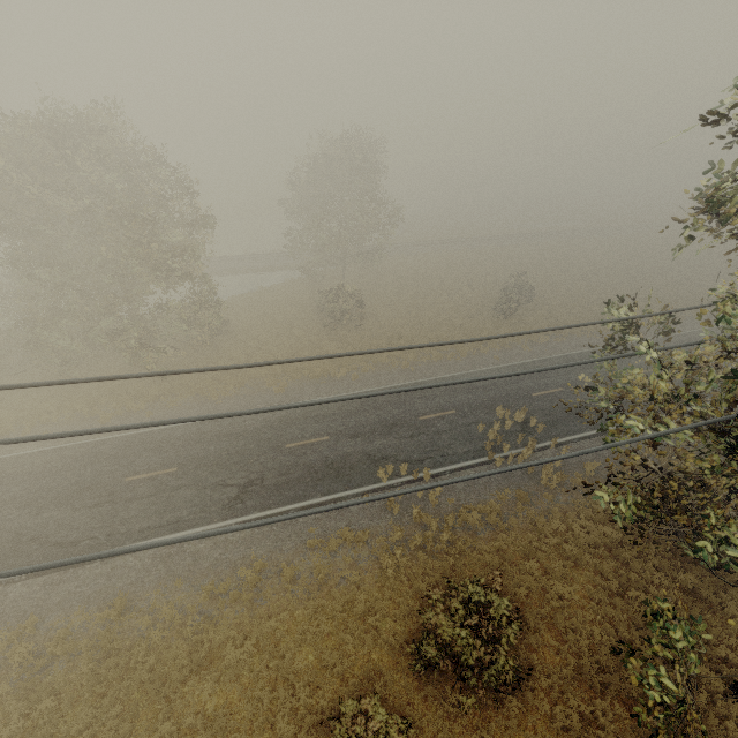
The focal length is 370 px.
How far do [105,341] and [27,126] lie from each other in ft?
34.2

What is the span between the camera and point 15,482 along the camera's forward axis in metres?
17.1

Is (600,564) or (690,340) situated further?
(690,340)

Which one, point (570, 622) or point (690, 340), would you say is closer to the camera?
point (570, 622)

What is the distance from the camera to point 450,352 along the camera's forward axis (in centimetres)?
2739

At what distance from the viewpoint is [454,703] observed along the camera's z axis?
10688 millimetres

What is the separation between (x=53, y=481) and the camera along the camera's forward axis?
1717 centimetres

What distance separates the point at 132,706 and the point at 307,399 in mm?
14631

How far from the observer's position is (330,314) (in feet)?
100

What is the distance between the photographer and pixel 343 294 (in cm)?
2964

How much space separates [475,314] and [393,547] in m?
23.2

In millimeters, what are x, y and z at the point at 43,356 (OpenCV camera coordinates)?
(-20098, -747, 22766)

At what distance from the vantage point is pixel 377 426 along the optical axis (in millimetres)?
20188

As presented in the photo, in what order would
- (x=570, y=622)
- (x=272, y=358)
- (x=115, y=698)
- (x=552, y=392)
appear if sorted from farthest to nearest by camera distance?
(x=272, y=358) > (x=552, y=392) > (x=570, y=622) > (x=115, y=698)

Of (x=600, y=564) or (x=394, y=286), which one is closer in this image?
(x=600, y=564)

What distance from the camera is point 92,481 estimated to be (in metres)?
17.1

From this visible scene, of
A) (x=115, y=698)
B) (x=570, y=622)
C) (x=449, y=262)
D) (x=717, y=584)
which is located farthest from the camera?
(x=449, y=262)
